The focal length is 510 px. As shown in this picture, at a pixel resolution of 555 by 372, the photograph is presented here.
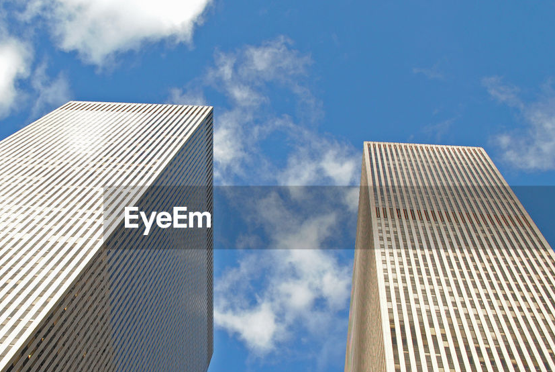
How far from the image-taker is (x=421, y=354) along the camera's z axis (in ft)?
255

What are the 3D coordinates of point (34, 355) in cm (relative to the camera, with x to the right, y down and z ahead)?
(-3383, 2367, 6624)

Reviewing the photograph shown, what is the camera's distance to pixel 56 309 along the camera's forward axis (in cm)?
7258

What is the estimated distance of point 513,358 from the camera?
3082 inches

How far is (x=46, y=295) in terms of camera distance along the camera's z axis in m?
74.0

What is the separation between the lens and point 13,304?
71.9 metres

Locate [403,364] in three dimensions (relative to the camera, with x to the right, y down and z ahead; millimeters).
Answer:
(18530, 26612, 75335)

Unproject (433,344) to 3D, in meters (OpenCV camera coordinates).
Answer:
(24.03, 24.94, 79.72)

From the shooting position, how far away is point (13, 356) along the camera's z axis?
61933mm

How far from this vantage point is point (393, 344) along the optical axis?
79543 mm

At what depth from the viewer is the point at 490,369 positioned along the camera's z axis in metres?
75.7

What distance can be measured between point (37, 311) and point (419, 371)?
5681 centimetres

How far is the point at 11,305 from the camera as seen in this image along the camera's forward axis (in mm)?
71755
